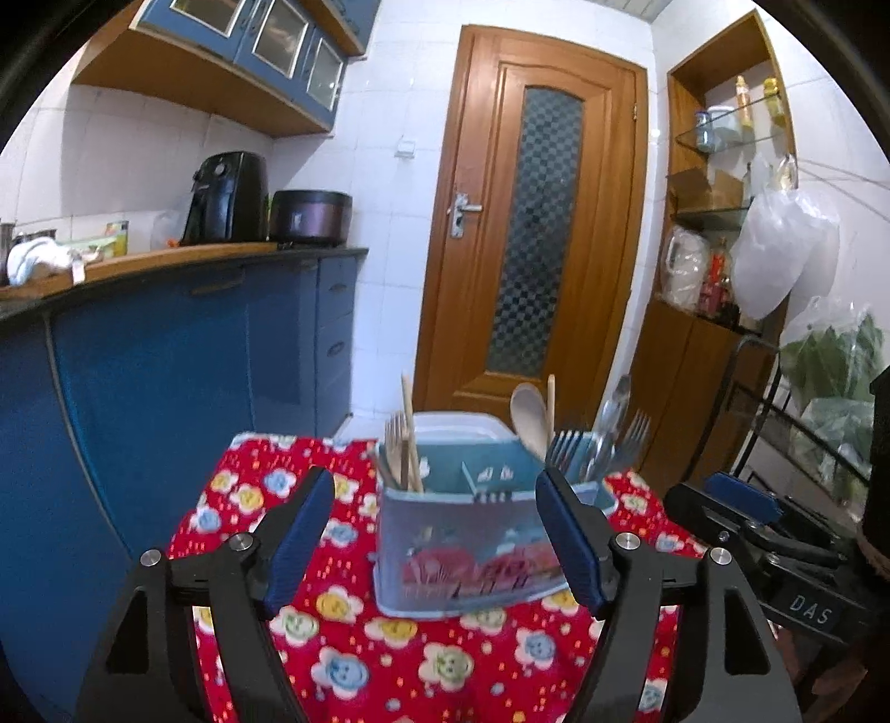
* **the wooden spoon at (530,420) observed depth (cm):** 25.0
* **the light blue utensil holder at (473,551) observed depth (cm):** 21.0
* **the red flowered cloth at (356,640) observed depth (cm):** 19.6
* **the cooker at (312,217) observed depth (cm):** 103.6
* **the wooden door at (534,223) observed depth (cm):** 124.6
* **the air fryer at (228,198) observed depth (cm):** 70.0
